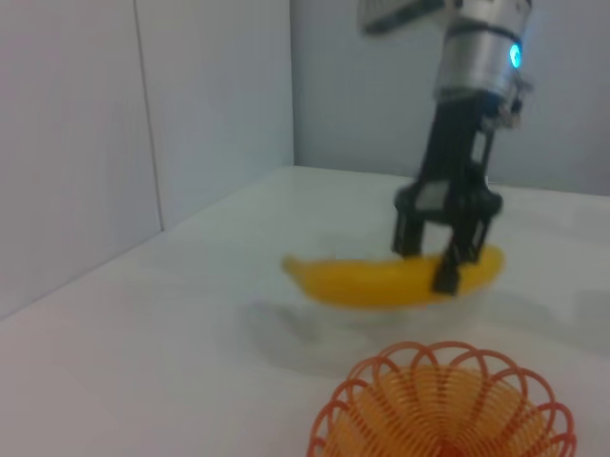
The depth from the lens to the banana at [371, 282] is 16.2 in.
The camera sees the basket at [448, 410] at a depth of 14.5 in.
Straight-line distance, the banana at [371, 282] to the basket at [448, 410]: 3.9 in.
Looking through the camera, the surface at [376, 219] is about 30.0 in away.
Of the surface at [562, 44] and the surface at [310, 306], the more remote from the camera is the surface at [562, 44].
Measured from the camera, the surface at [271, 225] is 29.6 in away.
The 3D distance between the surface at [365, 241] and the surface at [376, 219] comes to 3.1 in.
